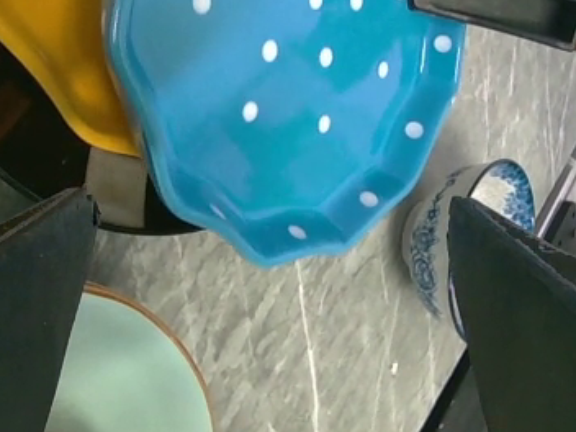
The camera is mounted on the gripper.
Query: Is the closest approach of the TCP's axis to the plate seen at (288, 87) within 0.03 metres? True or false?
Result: false
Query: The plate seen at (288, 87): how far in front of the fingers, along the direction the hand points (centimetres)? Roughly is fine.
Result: 9
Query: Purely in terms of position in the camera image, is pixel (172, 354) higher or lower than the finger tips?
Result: lower
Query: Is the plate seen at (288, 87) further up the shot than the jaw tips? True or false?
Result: true
